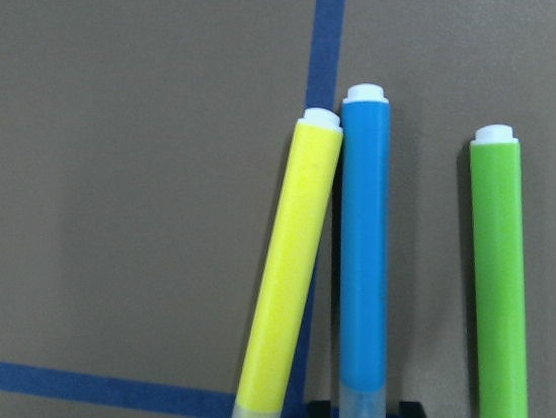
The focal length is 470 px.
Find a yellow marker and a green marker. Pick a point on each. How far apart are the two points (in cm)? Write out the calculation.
Yellow marker: at (314, 154), depth ≈ 14.3 cm
Green marker: at (493, 148), depth ≈ 14.2 cm
Difference in the image plane ≈ 5.5 cm
Depth difference = 14.3 - 14.2 = 0.1 cm
Straight-line distance = √(difference in the image plane² + depth difference²) = √(5.5² + 0.1²) = 5.5 cm
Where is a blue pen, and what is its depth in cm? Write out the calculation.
Position in the image: (366, 106)
Edge pixels: (342, 250), (386, 251)
Apparent size = √((386 - 342)² + (251 - 250)²) = 44 px
True size ≈ 1.4 cm
Depth = focal length × true size / apparent size = 470 × 1.4 / 44 = 15.0 cm
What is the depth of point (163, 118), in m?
0.157
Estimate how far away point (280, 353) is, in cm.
14.3
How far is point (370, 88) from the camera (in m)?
0.147
